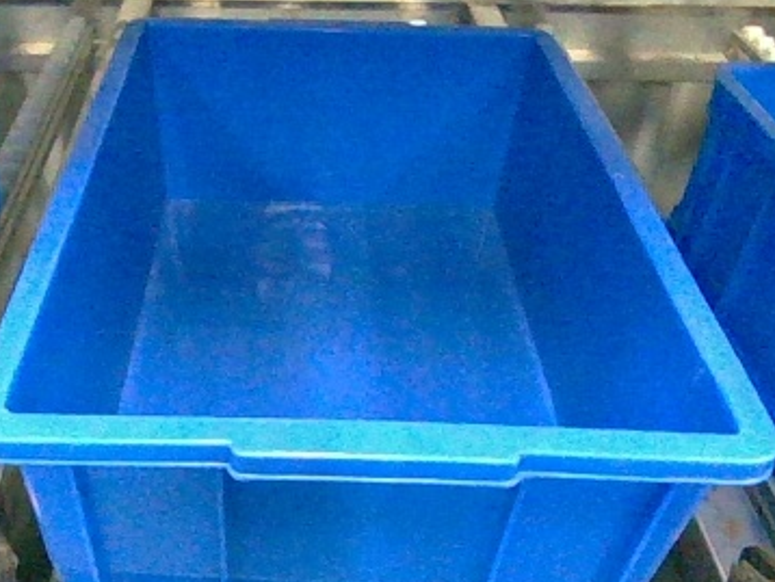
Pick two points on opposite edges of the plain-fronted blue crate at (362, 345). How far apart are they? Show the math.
Physical size ≈ 36.0 cm
Opposite edges: (8, 316), (722, 336)
Apparent size = √((722 - 8)² + (336 - 316)²) = 714 px
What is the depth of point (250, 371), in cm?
65.8
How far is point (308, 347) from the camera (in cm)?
67.9
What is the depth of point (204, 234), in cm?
81.0
